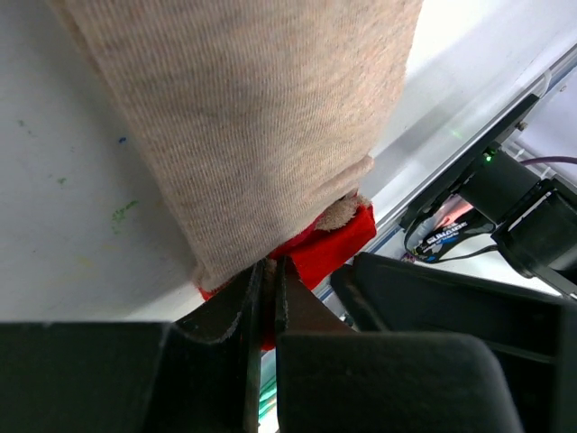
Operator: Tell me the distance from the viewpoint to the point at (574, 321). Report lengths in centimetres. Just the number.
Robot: 13.1
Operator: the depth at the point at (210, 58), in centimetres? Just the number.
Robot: 6.5
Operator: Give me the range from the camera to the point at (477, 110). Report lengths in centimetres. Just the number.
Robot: 26.3
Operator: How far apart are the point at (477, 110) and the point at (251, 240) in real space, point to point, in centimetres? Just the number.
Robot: 23.1
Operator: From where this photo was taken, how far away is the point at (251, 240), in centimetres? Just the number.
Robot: 11.6
